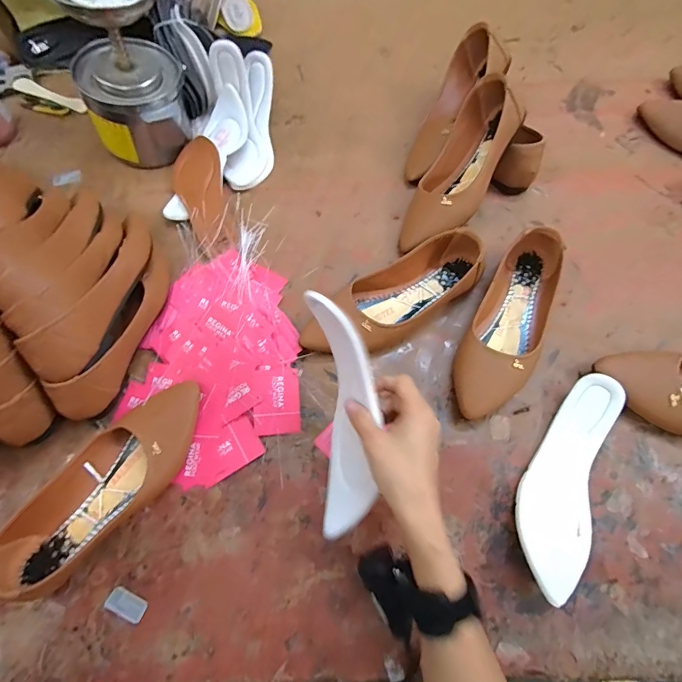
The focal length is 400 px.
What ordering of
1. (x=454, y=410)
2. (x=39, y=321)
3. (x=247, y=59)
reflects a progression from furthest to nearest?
(x=247, y=59) → (x=454, y=410) → (x=39, y=321)

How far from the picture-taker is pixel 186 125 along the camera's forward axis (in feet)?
2.071

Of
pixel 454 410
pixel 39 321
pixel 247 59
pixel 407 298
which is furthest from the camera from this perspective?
pixel 247 59

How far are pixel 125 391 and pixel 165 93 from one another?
0.414m

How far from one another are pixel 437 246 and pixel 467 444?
9.64 inches

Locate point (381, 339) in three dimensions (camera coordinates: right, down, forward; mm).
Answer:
(49, -2, 474)

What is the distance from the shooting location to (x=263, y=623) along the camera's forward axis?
38.5cm

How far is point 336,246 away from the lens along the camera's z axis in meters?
0.546

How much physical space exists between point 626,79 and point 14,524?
107.3cm

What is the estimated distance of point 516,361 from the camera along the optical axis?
445mm

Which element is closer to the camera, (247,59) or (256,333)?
(256,333)

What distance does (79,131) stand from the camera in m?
0.645

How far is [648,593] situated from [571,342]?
10.57 inches

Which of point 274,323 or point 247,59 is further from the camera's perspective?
point 247,59

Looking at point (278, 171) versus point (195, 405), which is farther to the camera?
point (278, 171)

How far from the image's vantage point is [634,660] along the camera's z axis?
366 millimetres

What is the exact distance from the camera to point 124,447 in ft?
1.476

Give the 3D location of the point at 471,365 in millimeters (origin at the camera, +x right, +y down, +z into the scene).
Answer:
(152, 28, 461)

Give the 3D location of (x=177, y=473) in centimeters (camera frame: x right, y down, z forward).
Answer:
(-17.8, 14.4, 43.1)

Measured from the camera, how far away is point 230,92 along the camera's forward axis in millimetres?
609

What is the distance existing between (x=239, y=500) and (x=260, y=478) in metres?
0.032

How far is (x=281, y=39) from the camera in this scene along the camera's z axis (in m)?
0.753

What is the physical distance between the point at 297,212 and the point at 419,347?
259 mm
